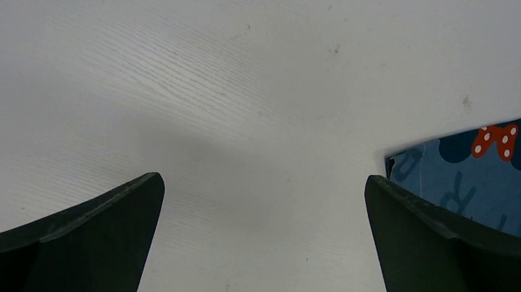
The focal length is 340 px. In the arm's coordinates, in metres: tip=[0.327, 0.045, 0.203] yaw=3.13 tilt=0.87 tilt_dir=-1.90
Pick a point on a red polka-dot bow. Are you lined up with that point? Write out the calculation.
Red polka-dot bow: at (504, 136)
Spot straight below the gripper: (201, 147)
Gap right in the image ≈ 0.391 m
Gap up in the image ≈ 0.006 m
Image right, in the arm's axes = (cos(yaw), sin(yaw)) = (cos(3.13), sin(3.13)) = (-1.000, 0.012)
Image up, in the arm's axes = (-sin(yaw), cos(yaw)) = (-0.012, -1.000)
Move = gap right × image right + gap up × image up = 0.391 × (-1.000, 0.012) + 0.006 × (-0.012, -1.000) = (-0.391, -0.001) m
Goal = tip + move = (0.327, 0.045) + (-0.391, -0.001) = (-0.064, 0.044) m
Distance to move = √((-0.391)² + (-0.001)²) = 0.391 m
Lined up (within 0.02 m)? 0.391 ≥ 0.02, so no
